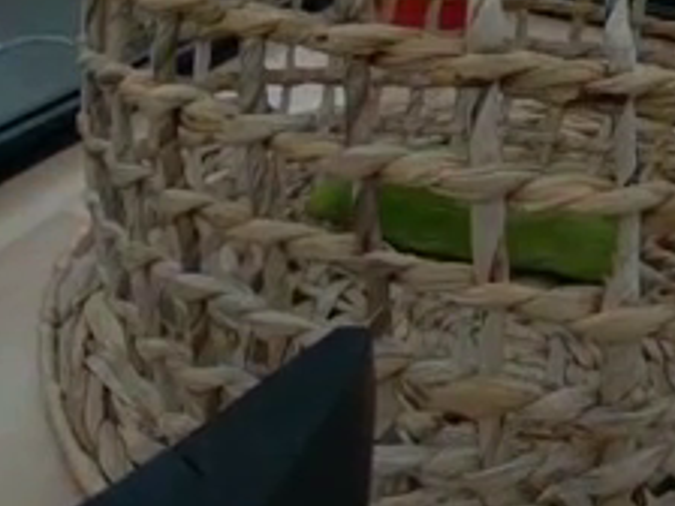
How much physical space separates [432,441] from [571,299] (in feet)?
0.164

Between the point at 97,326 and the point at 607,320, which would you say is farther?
the point at 97,326

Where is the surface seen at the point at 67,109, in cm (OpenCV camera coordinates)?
(-13.5, -7.3, 51.4)

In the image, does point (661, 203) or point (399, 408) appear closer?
point (661, 203)

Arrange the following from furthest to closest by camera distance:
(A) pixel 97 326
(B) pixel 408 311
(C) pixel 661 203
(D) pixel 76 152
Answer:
(D) pixel 76 152
(A) pixel 97 326
(B) pixel 408 311
(C) pixel 661 203

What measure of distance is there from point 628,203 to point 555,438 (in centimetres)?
5.5

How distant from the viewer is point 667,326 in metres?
0.193

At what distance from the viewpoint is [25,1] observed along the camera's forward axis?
3.432m

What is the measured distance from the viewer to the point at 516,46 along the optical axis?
0.191 m

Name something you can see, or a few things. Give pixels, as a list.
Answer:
- basket [580, 49]

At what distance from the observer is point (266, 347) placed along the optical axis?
0.237 meters

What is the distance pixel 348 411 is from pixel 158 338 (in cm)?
18.0

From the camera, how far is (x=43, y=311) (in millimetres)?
386

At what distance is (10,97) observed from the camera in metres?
2.710

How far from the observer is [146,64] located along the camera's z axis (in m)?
0.245

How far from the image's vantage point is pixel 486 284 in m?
0.200

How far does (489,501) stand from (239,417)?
14.6cm

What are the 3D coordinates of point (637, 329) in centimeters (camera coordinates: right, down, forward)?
(6.1, 1.6, 19.3)
